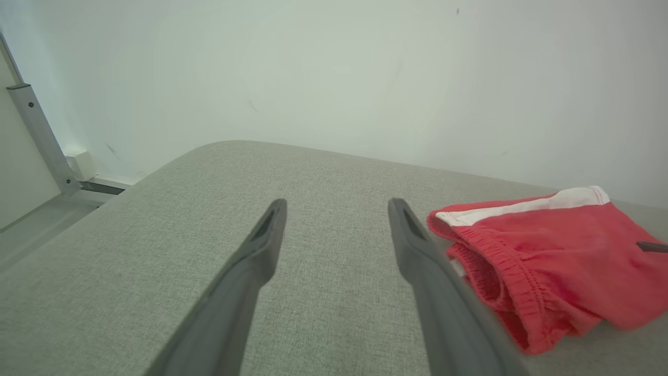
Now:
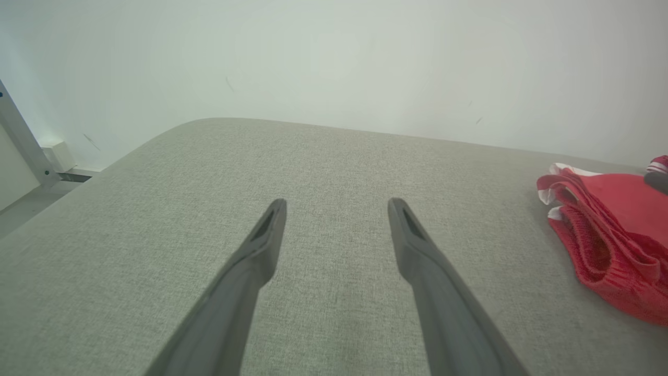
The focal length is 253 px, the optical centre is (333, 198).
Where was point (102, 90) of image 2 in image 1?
[125, 103]
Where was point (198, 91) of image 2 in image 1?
[218, 107]
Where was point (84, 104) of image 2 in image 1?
[108, 115]
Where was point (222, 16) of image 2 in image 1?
[244, 35]
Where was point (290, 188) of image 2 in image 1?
[306, 220]
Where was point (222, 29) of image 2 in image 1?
[244, 47]
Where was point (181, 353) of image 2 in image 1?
on the gripper
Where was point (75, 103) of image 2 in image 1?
[100, 114]
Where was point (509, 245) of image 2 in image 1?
hidden
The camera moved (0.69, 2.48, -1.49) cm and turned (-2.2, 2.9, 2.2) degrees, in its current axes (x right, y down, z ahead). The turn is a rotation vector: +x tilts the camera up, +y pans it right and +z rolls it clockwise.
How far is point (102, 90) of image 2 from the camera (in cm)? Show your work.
Same point in image 1: (125, 103)
Lens distortion: too large to triangulate
Depth by eye ≈ 59.9 cm
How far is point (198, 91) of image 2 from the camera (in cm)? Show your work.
Same point in image 1: (218, 107)
Lens distortion: small
Corrected for the turn = (218, 107) rotated by (2.2, -2.9, -2.2) degrees = (197, 98)
Disparity in y = 98 - 91 = 7 px, too small to triangulate
Depth by eye ≈ 59.0 cm
